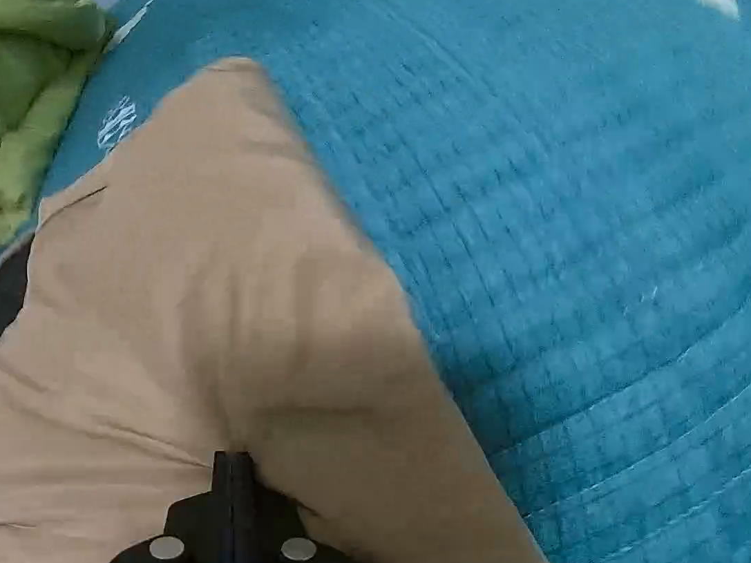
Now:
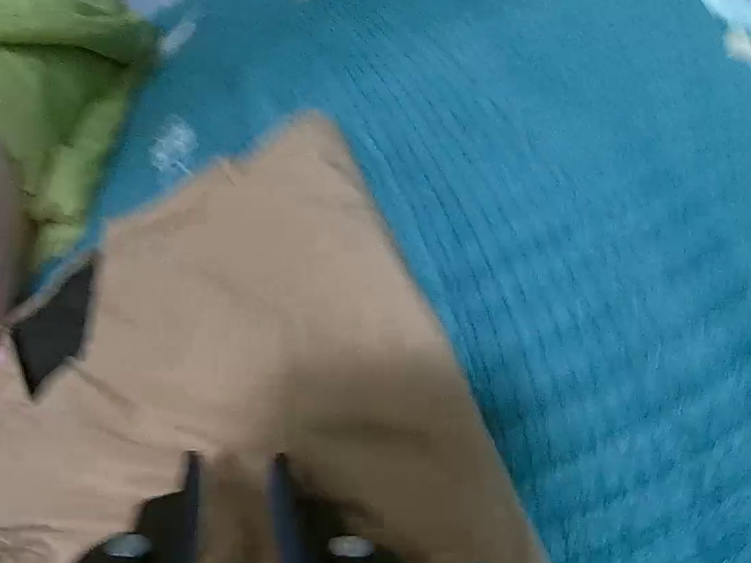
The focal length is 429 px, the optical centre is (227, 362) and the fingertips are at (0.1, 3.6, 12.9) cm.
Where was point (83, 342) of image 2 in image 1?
[7, 327]
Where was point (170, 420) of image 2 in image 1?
[102, 412]
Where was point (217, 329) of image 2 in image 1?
[145, 304]
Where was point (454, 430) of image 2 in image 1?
[414, 403]
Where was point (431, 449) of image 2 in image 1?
[390, 429]
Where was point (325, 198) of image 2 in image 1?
[252, 144]
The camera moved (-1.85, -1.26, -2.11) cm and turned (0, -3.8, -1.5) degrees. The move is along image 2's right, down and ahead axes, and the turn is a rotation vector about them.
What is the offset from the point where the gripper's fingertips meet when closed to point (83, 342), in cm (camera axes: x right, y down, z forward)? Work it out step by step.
Same point in image 1: (7, 327)
Lens distortion: too large to triangulate
Estimated depth ≈ 26.7 cm
Right of the camera ≈ -9.3 cm
Down from the camera ≈ -1.3 cm
Offset = (right, down, depth) − fingertips = (-9.3, -1.3, 26.7) − (0.1, 3.6, 12.9) = (-9.4, -4.9, 13.8) cm
If I closed now, would that point be between the fingertips? no
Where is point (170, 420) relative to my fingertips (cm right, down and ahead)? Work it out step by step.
Same point in image 1: (102, 412)
Lens distortion: too large to triangulate
Estimated depth ≈ 19.2 cm
Right of the camera = (x − centre x) × depth ÷ focal length = (170 − 227) × 19.2 ÷ 429 = -2.6 cm
Down from the camera = (y − centre y) × depth ÷ focal length = (420 − 362) × 19.2 ÷ 429 = 2.6 cm
Offset = (right, down, depth) − fingertips = (-2.6, 2.6, 19.2) − (0.1, 3.6, 12.9) = (-2.7, -1.0, 6.3) cm
If I closed now, would that point be between the fingertips? no
